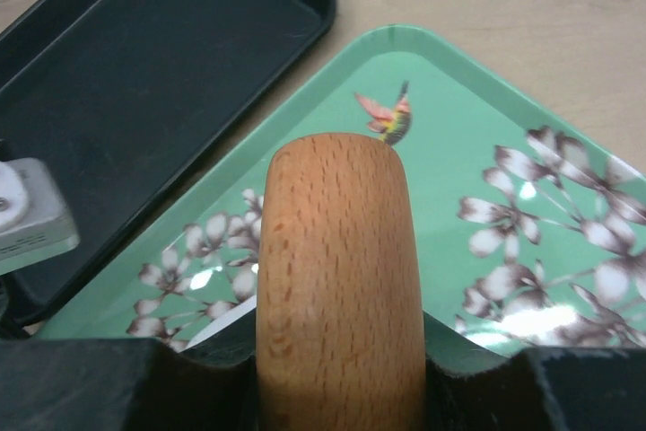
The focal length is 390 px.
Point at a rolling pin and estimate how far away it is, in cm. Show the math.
Pixel: (341, 269)
Edges: (257, 281), (419, 281)
Apparent size = 419 - 257 = 162 px
True size ≈ 3.5 cm
Distance from the camera = focal length * true size / apparent size = 390 * 3.5 / 162 = 8.4 cm
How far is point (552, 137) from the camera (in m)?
0.25
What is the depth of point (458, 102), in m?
0.27
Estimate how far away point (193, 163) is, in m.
0.28
